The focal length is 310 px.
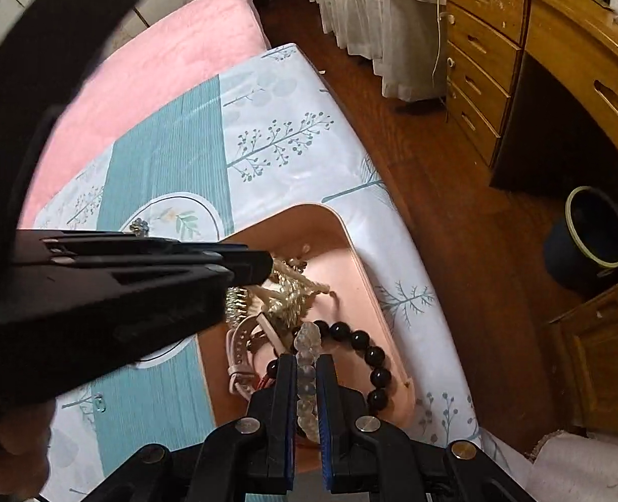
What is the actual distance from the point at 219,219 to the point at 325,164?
120 mm

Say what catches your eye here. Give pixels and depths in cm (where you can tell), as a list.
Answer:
- clear bead bracelet (306, 341)
- pink tray (351, 257)
- pink watch (244, 346): 23.4 cm
- black bead bracelet (371, 351)

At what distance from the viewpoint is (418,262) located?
0.779ft

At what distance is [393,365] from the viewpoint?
0.677 ft

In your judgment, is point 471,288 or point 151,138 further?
point 471,288

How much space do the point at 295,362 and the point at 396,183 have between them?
101.5 cm

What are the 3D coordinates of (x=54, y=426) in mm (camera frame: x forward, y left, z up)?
(273, 362, -232)

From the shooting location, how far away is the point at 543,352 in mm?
687

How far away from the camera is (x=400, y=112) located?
3.865 feet

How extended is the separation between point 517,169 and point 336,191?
903mm

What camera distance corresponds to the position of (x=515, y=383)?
26.79 inches

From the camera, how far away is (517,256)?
0.828 m

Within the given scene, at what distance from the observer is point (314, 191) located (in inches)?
11.45

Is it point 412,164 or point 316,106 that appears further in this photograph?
point 412,164

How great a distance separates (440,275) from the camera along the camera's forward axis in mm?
873

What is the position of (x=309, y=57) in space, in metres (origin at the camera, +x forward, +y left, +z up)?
(1.543, -0.010, 1.122)

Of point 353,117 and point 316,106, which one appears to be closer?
point 316,106

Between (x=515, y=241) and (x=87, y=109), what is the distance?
1.786m
